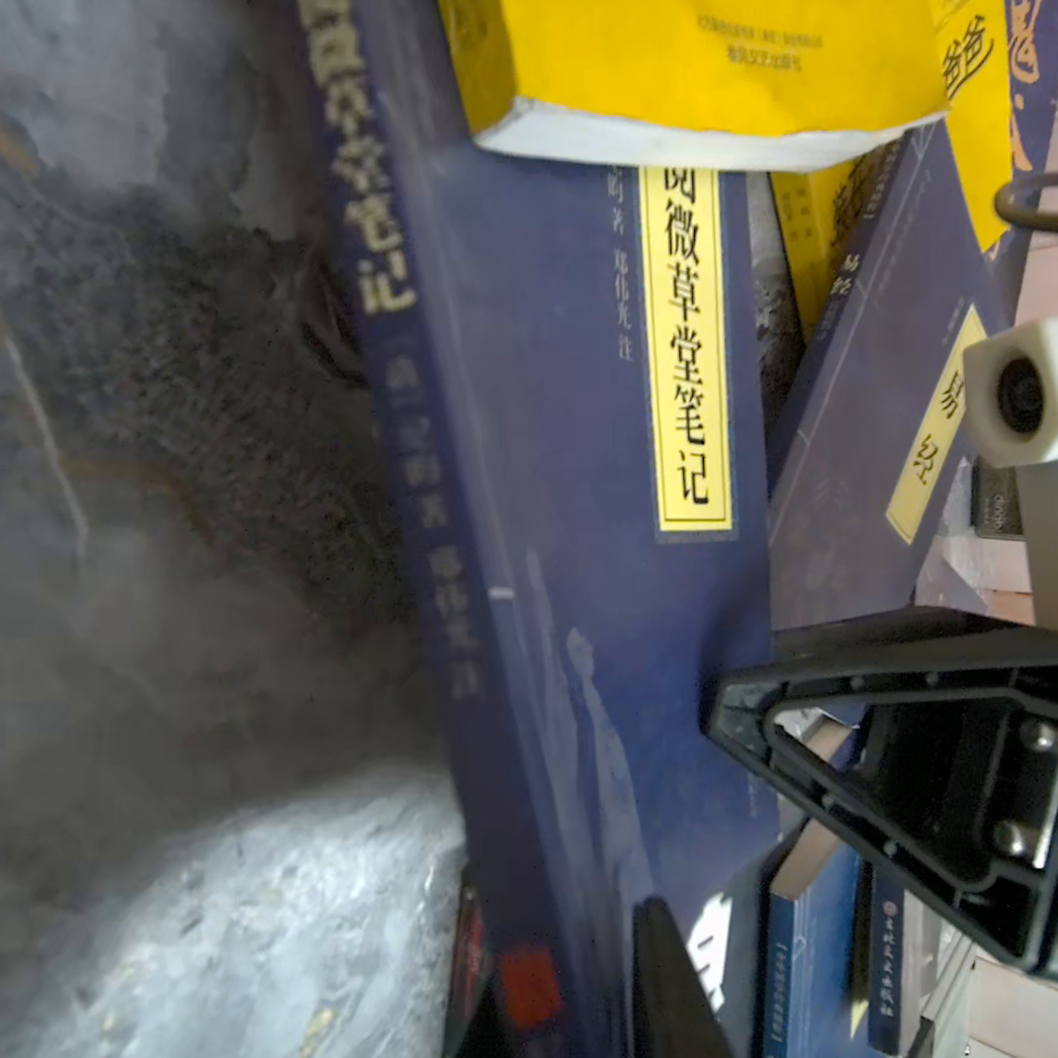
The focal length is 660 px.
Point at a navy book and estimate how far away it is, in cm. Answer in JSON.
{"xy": [551, 291], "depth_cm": 11.4}
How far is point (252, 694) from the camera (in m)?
0.10
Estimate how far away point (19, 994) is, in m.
0.08
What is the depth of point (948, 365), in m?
0.27
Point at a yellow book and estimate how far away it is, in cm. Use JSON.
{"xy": [716, 55], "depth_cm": 12.3}
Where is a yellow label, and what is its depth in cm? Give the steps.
Pixel: (926, 455)
Edges: (897, 533), (981, 324)
Span in pixels = √((981 - 897)² + (533 - 324)²) = 225 px
Real span ≈ 9.2 cm
Depth = focal length × real span / span in pixels = 660 × 9.2 / 225 = 27.0 cm
